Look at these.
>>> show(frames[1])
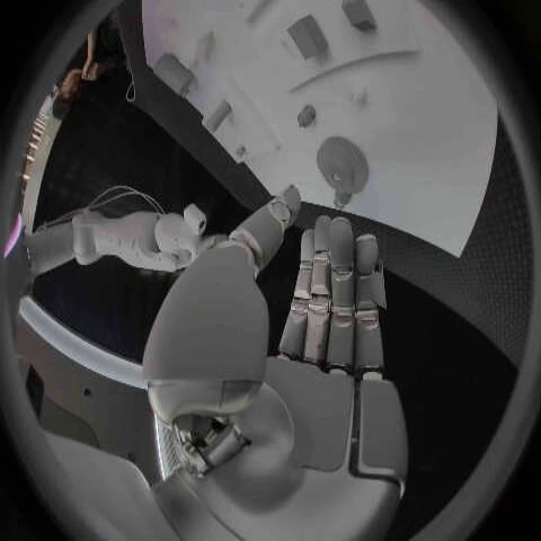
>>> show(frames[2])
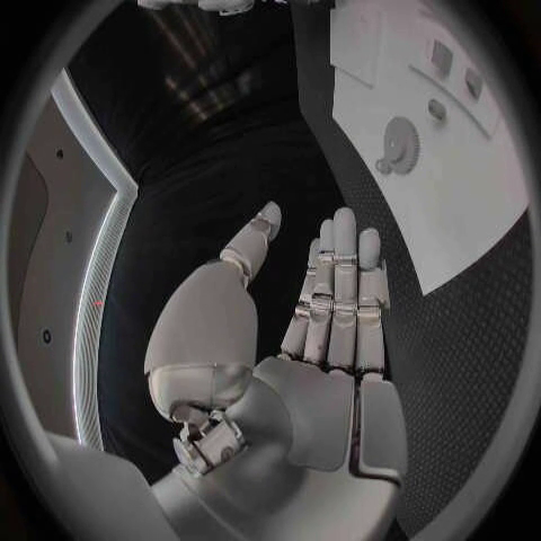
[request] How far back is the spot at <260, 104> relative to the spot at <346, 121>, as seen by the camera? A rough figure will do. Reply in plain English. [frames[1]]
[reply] It's 4 cm farther away.
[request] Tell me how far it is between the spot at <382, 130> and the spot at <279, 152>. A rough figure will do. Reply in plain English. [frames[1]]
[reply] Approximately 16 cm.
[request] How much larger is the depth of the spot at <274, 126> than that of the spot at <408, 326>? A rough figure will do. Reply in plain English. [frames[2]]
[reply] The gap is 103 cm.
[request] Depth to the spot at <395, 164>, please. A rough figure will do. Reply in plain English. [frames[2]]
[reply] Roughly 15 cm from the viewpoint.
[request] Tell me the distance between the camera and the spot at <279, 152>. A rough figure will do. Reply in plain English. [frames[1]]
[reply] About 21 cm.
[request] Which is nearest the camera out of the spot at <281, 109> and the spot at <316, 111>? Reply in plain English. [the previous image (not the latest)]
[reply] Looks like the spot at <316, 111>.
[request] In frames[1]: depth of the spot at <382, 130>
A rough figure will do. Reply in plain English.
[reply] Somewhere near 9 cm.
